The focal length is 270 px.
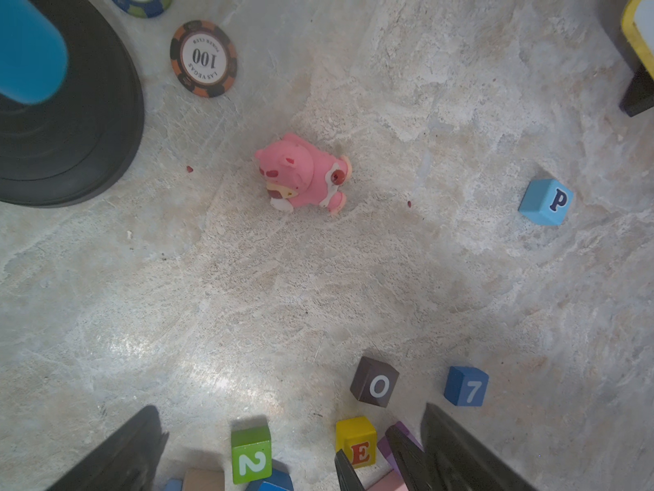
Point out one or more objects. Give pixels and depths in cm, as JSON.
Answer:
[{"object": "poker chip", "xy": [203, 59], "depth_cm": 16.3}]

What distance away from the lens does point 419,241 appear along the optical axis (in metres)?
0.236

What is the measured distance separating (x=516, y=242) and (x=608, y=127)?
0.434 ft

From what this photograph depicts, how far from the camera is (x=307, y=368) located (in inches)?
8.36

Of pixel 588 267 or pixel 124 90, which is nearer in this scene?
pixel 124 90

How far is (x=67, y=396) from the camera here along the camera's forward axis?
0.503ft

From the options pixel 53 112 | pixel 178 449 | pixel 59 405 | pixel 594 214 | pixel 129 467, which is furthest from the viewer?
pixel 594 214

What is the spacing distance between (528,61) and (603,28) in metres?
0.081

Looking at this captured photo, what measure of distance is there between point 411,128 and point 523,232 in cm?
14.4

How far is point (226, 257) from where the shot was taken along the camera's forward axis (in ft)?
0.597

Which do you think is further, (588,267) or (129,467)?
(588,267)

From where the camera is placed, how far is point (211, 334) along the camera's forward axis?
0.183 meters

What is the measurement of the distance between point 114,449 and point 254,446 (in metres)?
0.152

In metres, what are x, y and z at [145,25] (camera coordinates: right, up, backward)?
(-0.106, 0.120, -0.153)

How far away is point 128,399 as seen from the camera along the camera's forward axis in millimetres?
167

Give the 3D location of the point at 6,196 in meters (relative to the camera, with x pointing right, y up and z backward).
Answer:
(-0.171, 0.025, -0.127)

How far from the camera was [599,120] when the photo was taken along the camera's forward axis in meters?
0.287

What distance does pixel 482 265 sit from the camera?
26.2 cm
